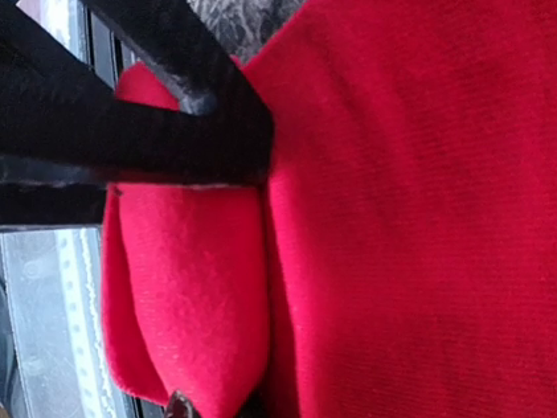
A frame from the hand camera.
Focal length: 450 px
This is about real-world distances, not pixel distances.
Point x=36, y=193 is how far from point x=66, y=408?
23.5 cm.
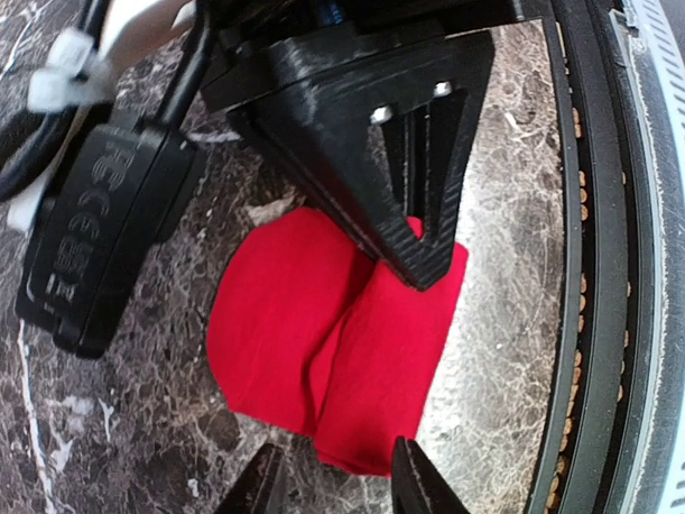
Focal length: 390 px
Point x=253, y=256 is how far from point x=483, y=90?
9.4 cm.
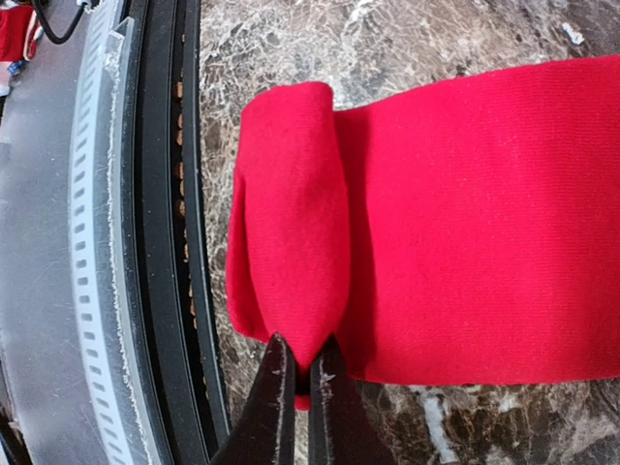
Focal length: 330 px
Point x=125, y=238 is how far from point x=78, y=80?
14.8 cm.
